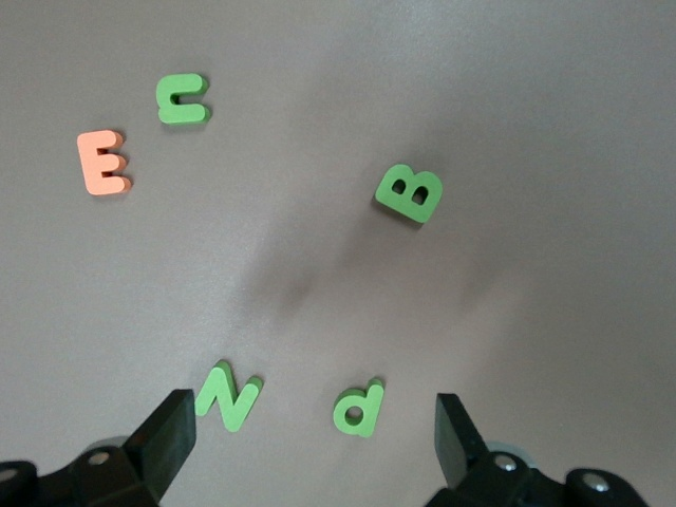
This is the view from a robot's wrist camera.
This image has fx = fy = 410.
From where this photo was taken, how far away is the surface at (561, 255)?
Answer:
around 223 mm
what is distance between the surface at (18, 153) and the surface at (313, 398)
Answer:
around 207 mm
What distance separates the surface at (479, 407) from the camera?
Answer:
around 235 mm
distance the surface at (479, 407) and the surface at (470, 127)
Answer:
around 156 mm
